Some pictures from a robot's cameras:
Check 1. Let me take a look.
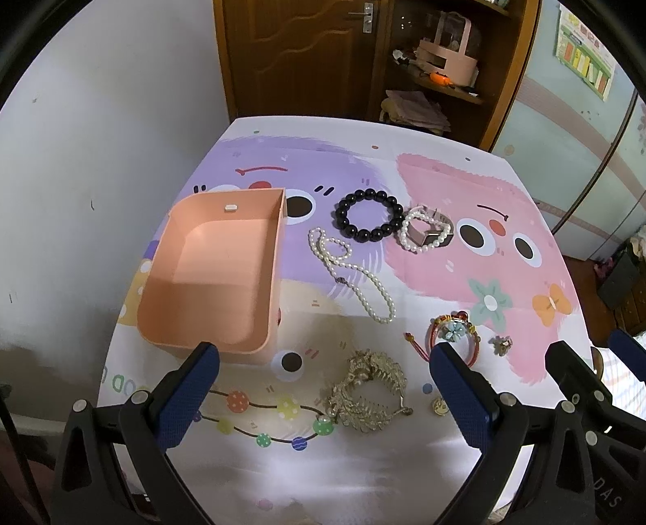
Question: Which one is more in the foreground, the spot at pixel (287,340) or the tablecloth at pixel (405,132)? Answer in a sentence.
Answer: The spot at pixel (287,340) is nearer.

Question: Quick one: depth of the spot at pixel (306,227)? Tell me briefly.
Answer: Roughly 29.3 centimetres.

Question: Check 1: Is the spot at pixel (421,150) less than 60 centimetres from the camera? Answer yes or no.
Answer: Yes

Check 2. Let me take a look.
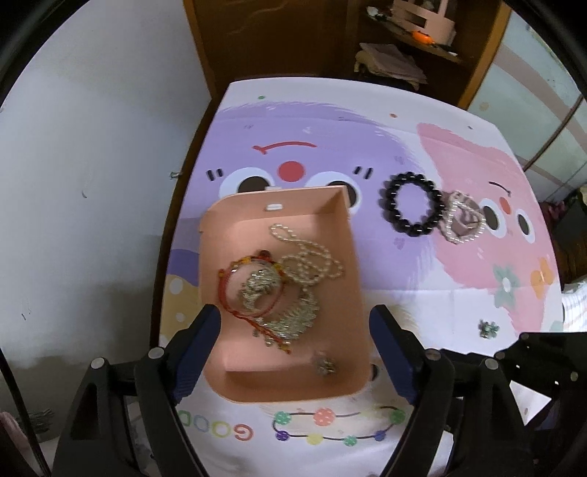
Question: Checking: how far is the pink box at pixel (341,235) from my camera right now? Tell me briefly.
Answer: 20.6 centimetres from the camera.

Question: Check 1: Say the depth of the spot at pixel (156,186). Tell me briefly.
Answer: Around 79.7 centimetres.

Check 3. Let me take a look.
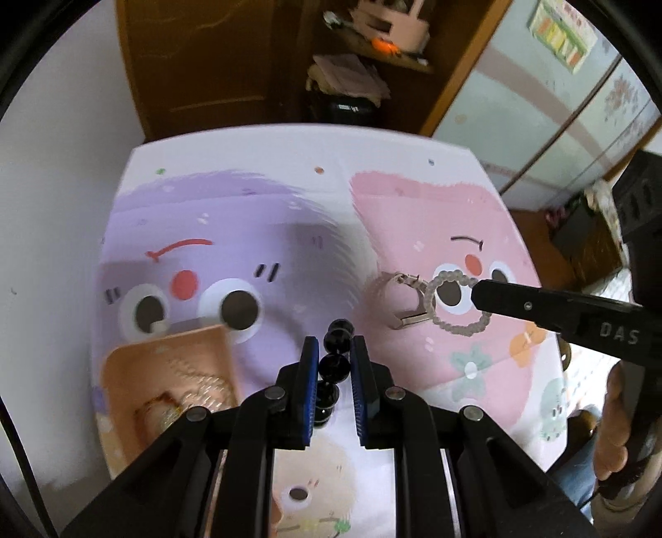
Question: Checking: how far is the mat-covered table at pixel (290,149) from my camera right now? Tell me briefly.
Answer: 32.7 centimetres or so.

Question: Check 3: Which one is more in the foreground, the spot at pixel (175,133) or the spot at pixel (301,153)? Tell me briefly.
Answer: Closer: the spot at pixel (301,153)

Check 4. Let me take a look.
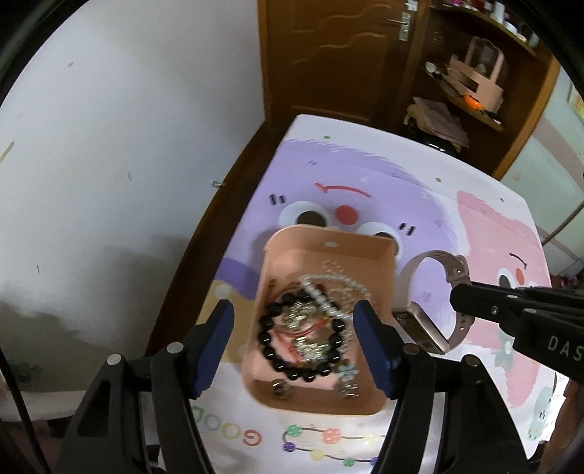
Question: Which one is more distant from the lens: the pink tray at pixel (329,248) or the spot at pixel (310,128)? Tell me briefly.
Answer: the spot at pixel (310,128)

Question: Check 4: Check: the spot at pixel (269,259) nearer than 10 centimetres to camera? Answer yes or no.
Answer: No

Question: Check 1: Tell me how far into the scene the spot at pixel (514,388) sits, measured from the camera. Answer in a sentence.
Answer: The depth is 18.6 centimetres.

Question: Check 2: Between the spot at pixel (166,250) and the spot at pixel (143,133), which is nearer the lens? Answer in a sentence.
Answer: It looks like the spot at pixel (143,133) is nearer.

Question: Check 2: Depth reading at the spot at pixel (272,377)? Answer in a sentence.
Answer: The depth is 17.9 centimetres.

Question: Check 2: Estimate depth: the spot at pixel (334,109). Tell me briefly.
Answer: Roughly 30.7 centimetres from the viewpoint.

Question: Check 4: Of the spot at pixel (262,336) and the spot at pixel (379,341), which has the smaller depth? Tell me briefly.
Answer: The spot at pixel (379,341).

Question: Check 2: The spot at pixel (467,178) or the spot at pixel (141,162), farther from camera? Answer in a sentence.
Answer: I think the spot at pixel (141,162).

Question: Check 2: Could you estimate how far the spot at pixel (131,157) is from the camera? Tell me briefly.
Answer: 60.4 centimetres.

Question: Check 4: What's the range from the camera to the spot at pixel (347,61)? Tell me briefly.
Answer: Depth: 90.5 centimetres.

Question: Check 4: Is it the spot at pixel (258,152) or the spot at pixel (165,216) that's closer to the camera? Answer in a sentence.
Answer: The spot at pixel (165,216) is closer.

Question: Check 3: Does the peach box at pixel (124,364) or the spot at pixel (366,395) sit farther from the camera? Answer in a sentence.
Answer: It would be the peach box at pixel (124,364).

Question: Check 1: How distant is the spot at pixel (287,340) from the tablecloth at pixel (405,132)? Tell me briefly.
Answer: Best guess: 46.9 centimetres.

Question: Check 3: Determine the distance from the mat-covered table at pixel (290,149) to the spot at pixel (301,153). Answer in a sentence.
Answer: It's about 1.8 centimetres.

